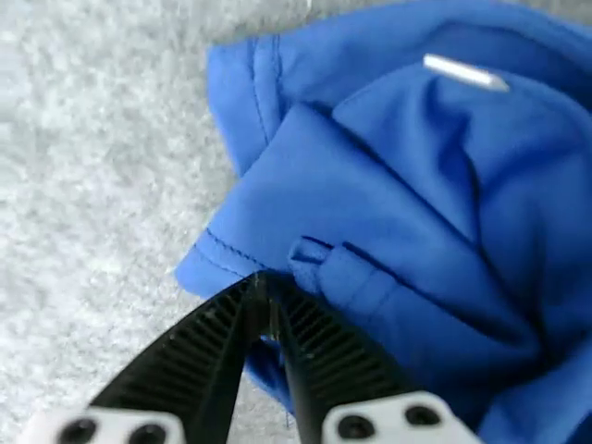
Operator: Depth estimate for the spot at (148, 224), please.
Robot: Depth: 14.4 centimetres.
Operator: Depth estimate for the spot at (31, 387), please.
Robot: Depth: 19.5 centimetres.
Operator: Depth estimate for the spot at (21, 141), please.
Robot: Depth: 13.2 centimetres.
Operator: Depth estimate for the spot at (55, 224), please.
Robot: Depth: 14.7 centimetres.
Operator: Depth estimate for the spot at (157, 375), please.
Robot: Depth: 8.9 centimetres.
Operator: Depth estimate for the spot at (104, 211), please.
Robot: Depth: 14.3 centimetres.
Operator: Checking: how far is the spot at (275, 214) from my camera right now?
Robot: Roughly 12.3 centimetres from the viewpoint.
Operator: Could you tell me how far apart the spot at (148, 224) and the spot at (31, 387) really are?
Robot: roughly 11.5 centimetres
